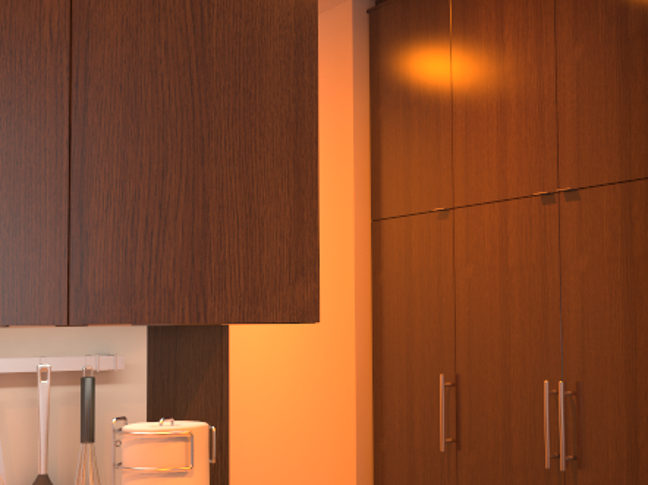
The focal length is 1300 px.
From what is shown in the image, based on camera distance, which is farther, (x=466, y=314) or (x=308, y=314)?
(x=466, y=314)

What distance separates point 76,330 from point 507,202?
6.32 ft

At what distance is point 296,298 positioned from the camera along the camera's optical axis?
227 centimetres

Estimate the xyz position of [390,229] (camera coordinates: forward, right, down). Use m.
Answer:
(4.71, 0.24, -0.05)

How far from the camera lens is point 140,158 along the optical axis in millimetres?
2166

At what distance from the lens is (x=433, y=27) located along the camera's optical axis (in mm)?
4462

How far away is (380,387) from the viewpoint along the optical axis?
4759mm

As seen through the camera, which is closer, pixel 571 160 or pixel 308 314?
pixel 308 314

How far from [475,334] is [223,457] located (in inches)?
66.0

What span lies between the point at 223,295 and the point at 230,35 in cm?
45

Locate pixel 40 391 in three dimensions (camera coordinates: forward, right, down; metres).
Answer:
(2.34, -0.50, 0.26)

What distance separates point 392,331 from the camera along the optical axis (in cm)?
469

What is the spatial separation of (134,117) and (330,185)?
2887mm

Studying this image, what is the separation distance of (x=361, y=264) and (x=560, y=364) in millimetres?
1250

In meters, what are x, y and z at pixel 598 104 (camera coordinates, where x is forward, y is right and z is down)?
(3.62, 0.77, -0.39)

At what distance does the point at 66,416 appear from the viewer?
7.87 ft

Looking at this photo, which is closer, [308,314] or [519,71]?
[308,314]

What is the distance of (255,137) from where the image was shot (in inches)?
89.0

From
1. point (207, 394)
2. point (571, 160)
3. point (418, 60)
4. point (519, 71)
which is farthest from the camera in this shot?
point (418, 60)

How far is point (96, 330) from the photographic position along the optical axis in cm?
243

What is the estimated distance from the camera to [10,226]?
207 centimetres

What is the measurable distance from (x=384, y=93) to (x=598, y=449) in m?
1.72

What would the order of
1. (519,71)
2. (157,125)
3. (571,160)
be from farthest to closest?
(519,71) > (571,160) > (157,125)
